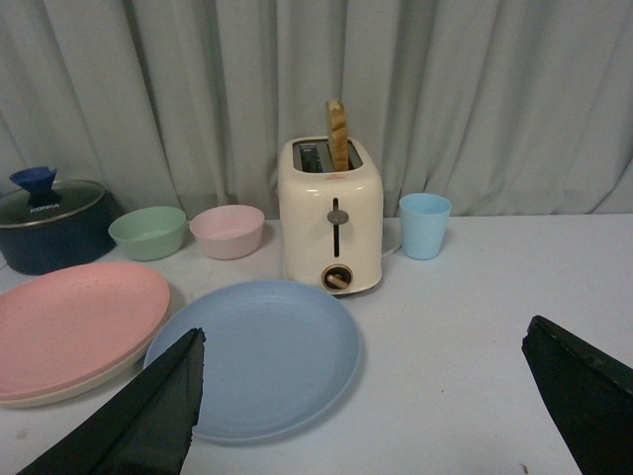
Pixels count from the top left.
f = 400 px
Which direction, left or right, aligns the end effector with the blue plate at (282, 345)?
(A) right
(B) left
(B)
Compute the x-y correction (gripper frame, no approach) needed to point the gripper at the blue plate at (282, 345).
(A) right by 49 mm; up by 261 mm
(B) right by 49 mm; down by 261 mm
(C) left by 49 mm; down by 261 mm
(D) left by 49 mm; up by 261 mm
(C)
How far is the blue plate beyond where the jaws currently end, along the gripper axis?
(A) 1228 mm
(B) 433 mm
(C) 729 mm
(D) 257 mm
(D)
